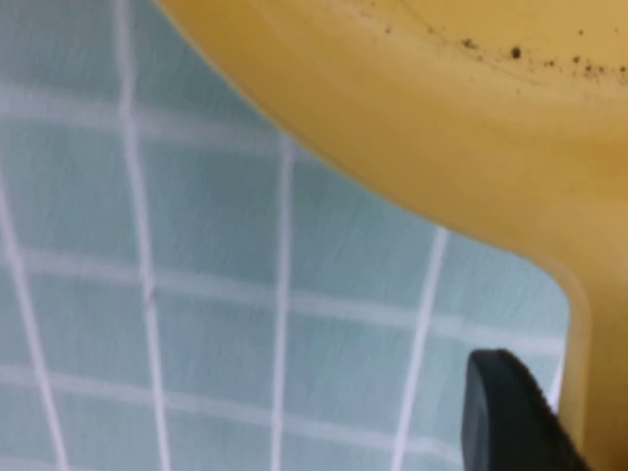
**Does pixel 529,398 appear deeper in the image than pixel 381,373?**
no

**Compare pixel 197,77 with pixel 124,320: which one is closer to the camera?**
pixel 197,77

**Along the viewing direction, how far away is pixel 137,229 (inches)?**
7.4in

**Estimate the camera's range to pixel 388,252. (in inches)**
6.9in

